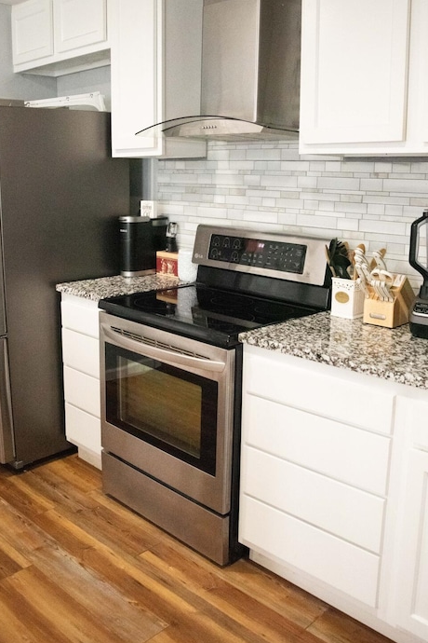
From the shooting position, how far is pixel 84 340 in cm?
286

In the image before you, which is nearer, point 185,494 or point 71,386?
point 185,494

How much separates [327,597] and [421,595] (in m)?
0.41

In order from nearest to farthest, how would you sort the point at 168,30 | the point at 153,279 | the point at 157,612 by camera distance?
1. the point at 157,612
2. the point at 168,30
3. the point at 153,279

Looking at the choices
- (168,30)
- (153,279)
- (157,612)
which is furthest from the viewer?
(153,279)

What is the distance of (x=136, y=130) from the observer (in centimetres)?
282

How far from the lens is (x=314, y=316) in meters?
2.35

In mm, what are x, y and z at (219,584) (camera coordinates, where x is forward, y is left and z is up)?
(2273, -17, -927)

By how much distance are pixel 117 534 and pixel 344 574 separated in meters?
0.96

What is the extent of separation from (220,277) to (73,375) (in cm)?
85

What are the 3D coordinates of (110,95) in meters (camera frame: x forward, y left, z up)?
(3.38, 0.58, 1.26)

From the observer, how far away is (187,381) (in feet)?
7.51

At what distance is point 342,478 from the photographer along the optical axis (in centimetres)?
195

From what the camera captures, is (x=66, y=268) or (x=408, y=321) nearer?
(x=408, y=321)

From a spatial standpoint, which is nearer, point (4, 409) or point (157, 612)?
point (157, 612)

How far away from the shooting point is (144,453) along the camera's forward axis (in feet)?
8.29

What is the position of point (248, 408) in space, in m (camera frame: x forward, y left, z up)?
(2.18, -0.12, -0.30)

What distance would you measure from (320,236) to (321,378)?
86 centimetres

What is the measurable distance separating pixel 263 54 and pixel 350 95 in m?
0.44

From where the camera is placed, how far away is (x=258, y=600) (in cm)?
220

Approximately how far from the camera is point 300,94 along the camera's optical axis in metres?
2.18

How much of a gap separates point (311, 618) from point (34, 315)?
1.73 m

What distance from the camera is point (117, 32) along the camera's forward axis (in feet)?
9.18
